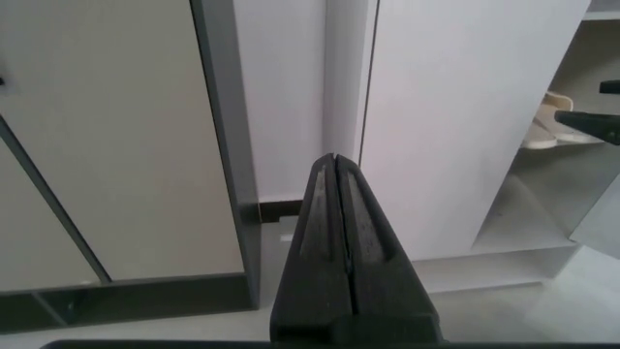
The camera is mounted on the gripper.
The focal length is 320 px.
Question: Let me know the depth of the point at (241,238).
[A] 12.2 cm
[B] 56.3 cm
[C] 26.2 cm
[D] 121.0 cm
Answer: [B] 56.3 cm

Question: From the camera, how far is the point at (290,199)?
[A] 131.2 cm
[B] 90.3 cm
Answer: [B] 90.3 cm

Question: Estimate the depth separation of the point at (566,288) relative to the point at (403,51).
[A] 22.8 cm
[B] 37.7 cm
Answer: [B] 37.7 cm

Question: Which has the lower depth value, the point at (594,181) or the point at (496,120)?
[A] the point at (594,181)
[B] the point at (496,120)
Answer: [B] the point at (496,120)

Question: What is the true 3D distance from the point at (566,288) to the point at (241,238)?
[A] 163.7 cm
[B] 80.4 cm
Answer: [B] 80.4 cm

